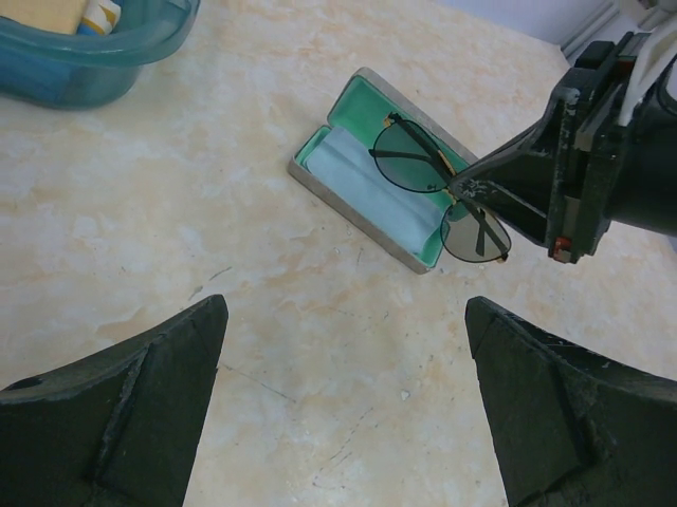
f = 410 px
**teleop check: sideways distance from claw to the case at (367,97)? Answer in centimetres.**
Right: 1.7 centimetres.

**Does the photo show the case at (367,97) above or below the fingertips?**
Above.

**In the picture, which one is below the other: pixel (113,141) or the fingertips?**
The fingertips.

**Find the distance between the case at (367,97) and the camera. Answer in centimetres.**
34.9 centimetres.

